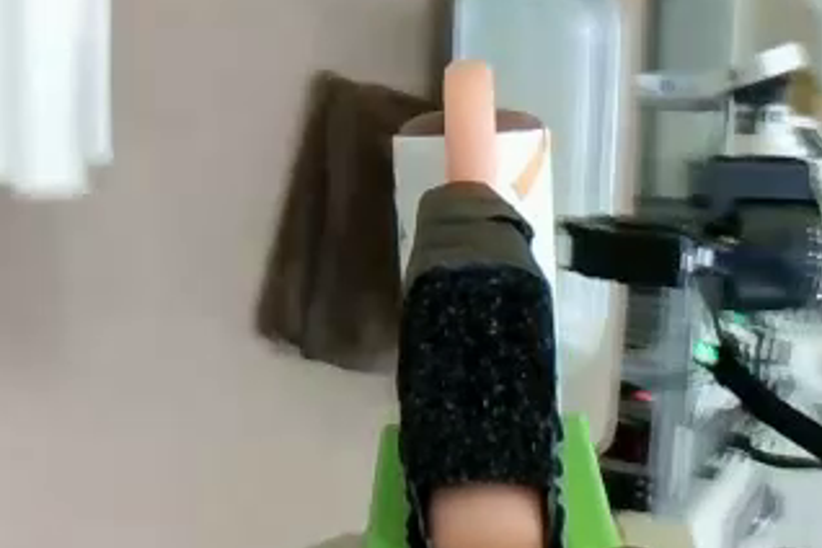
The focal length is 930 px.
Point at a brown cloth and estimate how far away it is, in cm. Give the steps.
Pixel: (332, 270)
Edges: (319, 361), (382, 89)
Apparent span = sqrt((382 - 319)^2 + (361 - 89)^2) = 279 px
Real span: about 17.3 cm
Depth = focal length * real span / apparent span = 930 * 17.3 / 279 = 57.7 cm
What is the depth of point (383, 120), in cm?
58.4
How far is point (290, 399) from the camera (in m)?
0.545
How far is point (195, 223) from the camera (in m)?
0.462
